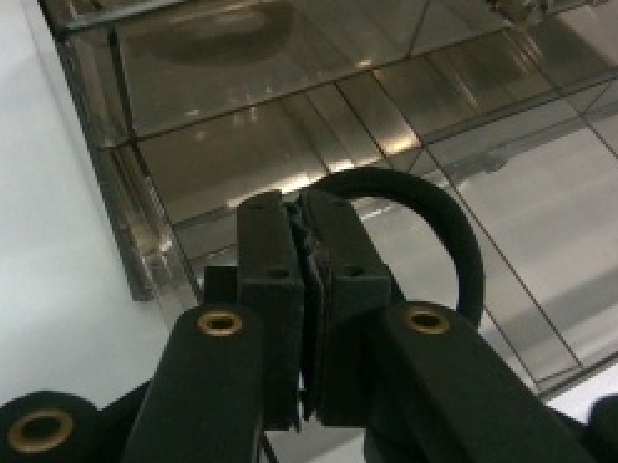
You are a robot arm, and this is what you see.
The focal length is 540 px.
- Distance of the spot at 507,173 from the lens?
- The depth is 219 millimeters.
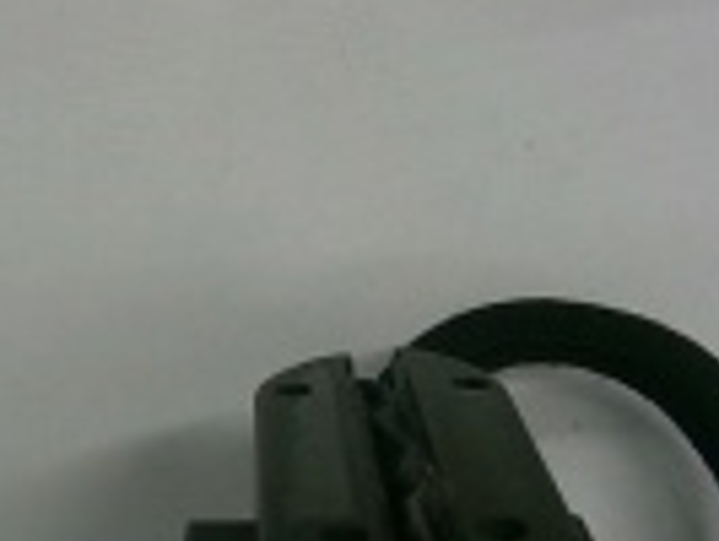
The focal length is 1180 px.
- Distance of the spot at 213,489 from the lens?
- The depth is 122 millimeters.
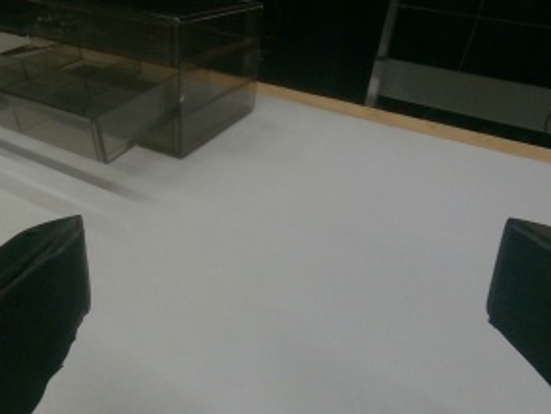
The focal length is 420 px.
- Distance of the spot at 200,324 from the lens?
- The depth is 199 millimeters.
